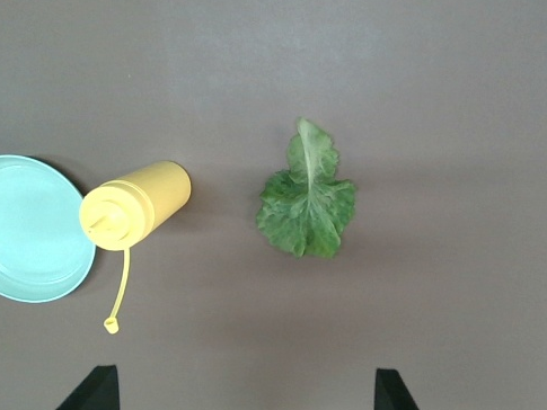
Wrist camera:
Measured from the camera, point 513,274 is fifty-five centimetres away.
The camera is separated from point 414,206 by fifty-four centimetres.
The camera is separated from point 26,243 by fifty-nine centimetres.
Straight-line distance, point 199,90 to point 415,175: twenty-eight centimetres.
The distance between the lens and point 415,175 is fifty-three centimetres.
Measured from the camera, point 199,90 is fifty-three centimetres away.
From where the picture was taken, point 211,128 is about fifty-four centimetres away.
